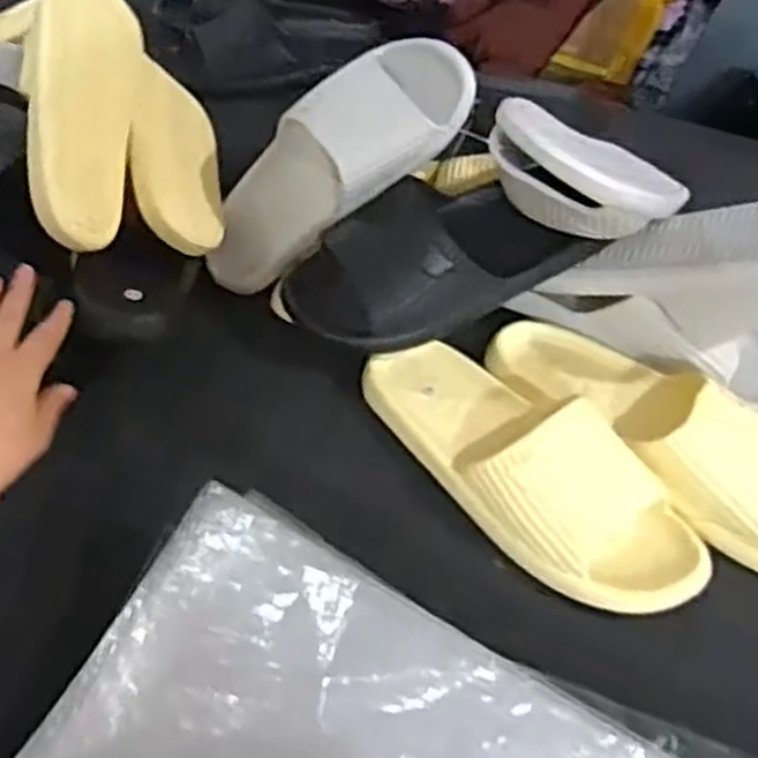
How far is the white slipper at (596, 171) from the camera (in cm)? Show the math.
Edges: (494, 116), (679, 211)
Real size across the line of sight ≈ 15.9 cm
Apparent size = √((679 − 494)² + (211 − 116)²) = 208 px
Focal length ≈ 890 px
Distance = focal length × real size ÷ apparent size = 890 × 15.9 ÷ 208 = 68.0 cm
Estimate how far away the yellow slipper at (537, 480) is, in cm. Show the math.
Edges: (422, 345), (666, 611)
Real size across the line of sight ≈ 24.6 cm
Apparent size = √((666 − 422)² + (611 − 345)²) = 361 px
Distance = focal length × real size ÷ apparent size = 890 × 24.6 ÷ 361 = 60.6 cm
